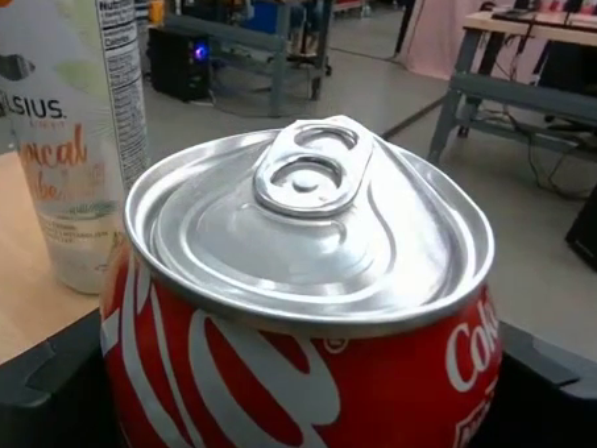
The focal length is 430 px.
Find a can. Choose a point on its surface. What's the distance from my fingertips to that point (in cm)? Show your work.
Where the fingertips would meet: at (285, 307), depth ≈ 10.9 cm
Can: at (59, 41), depth ≈ 14.6 cm
Forward = object depth - fingertip depth = 14.6 - 10.9 = 3.7 cm
Right of the fingertips ≈ -7.4 cm
Down from the fingertips ≈ -8.5 cm
Straight-line distance = sqrt(forward^2 + right^2 + down^2) = sqrt(3.7^2 + (-7.4)^2 + (-8.5)^2) = 11.9 cm
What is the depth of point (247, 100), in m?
3.336
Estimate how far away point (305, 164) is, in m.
0.078
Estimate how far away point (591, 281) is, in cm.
177.5
